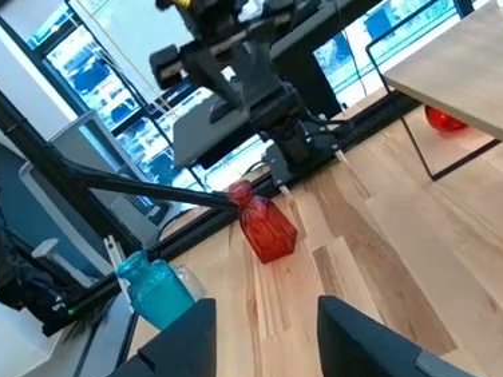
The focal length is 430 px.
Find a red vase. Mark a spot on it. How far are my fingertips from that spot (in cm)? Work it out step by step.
Where the fingertips would meet: pixel (269, 315), depth ≈ 10.9 cm
Red vase: pixel (269, 231), depth ≈ 58.9 cm
Ahead = object depth - fingertip depth = 58.9 - 10.9 = 48.0 cm
Right of the fingertips ≈ 4.7 cm
Down from the fingertips ≈ -3.1 cm
Distance = sqrt(ahead^2 + right^2 + down^2) = sqrt(48.0^2 + 4.7^2 + (-3.1)^2) = 48.3 cm
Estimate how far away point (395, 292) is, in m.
0.42
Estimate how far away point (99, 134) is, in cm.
205.8
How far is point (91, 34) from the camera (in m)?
3.13
